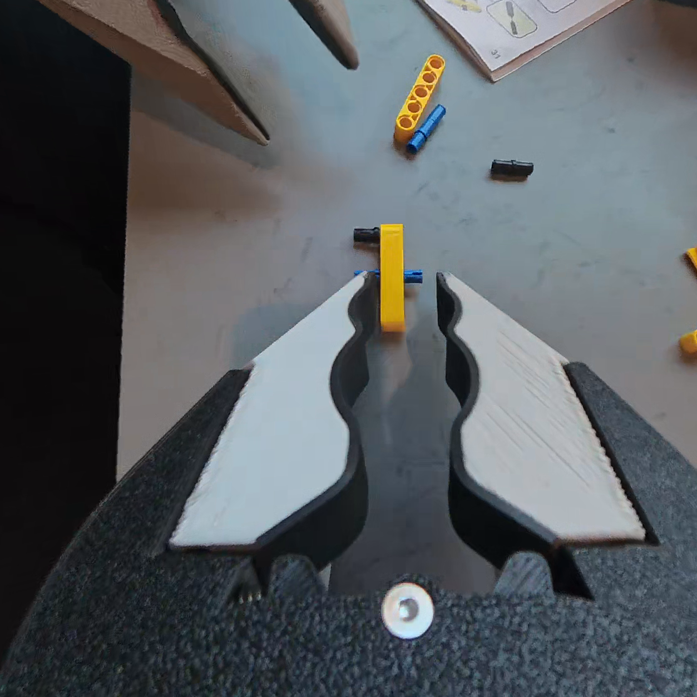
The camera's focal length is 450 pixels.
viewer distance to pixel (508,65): 18.0 centimetres
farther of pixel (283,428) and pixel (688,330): pixel (688,330)
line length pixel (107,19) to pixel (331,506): 13.5 centimetres
